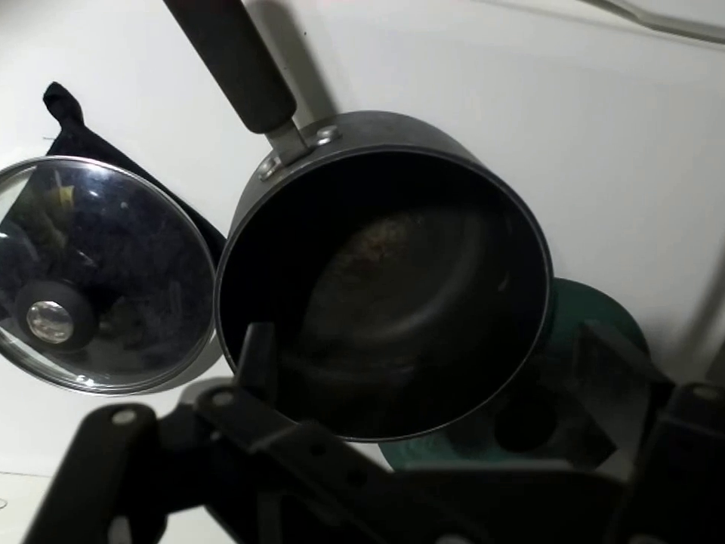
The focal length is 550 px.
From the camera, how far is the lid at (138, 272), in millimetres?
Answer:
390 mm
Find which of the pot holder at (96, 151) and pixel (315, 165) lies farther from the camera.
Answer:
The pot holder at (96, 151)
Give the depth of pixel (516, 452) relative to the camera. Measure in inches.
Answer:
19.5 in
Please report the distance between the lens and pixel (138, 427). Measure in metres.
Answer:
0.102 m
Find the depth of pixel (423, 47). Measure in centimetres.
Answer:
36.2 cm
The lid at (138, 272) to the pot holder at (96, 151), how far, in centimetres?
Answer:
8.9 cm
